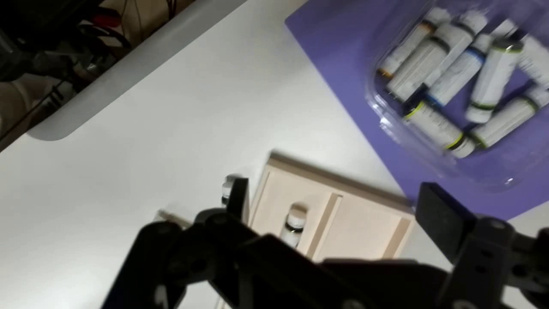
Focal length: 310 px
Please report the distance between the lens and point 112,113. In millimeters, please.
387 mm.
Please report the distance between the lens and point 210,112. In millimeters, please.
371 mm.
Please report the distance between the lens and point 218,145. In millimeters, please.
382 mm.
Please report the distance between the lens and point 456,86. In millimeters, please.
306 mm.
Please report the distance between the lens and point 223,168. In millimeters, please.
389 mm.
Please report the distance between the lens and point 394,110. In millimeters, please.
334 mm.
